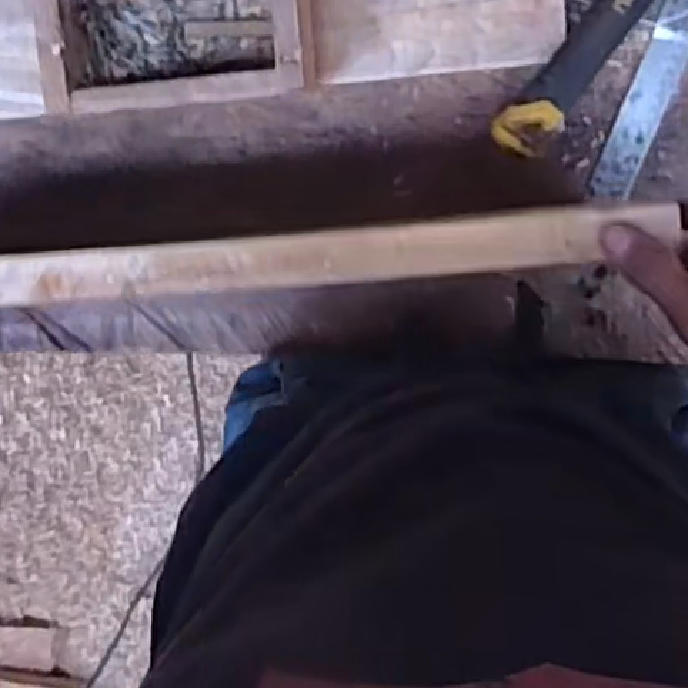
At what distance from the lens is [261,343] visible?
77.8 cm

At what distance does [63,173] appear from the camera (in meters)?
0.746

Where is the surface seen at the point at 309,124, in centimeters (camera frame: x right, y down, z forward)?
(-2.8, -17.5, 73.1)

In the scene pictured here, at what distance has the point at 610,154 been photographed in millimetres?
723

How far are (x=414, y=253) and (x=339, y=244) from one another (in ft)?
0.144

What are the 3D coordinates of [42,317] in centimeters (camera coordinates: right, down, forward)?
(-25.5, -2.3, 77.9)

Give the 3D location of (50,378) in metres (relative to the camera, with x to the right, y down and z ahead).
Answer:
(-0.443, 0.050, 1.403)

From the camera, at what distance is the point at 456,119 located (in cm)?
72.1

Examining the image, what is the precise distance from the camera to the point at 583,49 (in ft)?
2.182

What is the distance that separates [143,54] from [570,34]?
0.309 meters

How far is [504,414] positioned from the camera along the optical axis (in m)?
0.471

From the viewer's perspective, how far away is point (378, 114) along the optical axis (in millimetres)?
725

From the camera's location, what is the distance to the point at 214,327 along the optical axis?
777 mm

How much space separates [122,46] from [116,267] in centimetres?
19.6

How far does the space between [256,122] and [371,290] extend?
0.532 ft

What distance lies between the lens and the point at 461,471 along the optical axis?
16.81 inches
